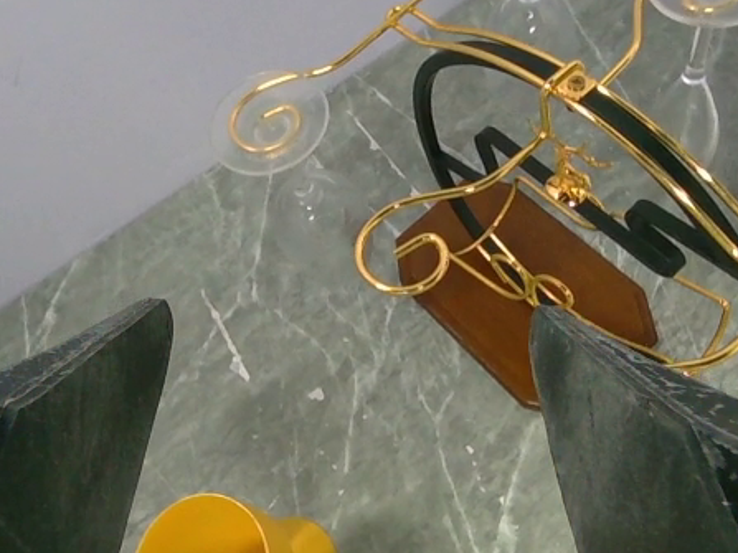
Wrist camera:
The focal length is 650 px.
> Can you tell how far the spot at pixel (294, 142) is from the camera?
About 34.6 centimetres.
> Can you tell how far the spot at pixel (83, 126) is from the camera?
About 54.7 centimetres.
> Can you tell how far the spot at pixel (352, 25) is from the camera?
About 63.2 centimetres.
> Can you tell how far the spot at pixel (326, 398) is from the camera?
About 55.9 centimetres.
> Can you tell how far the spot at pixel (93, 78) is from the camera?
About 51.6 centimetres.
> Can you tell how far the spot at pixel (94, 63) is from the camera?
About 50.7 centimetres.
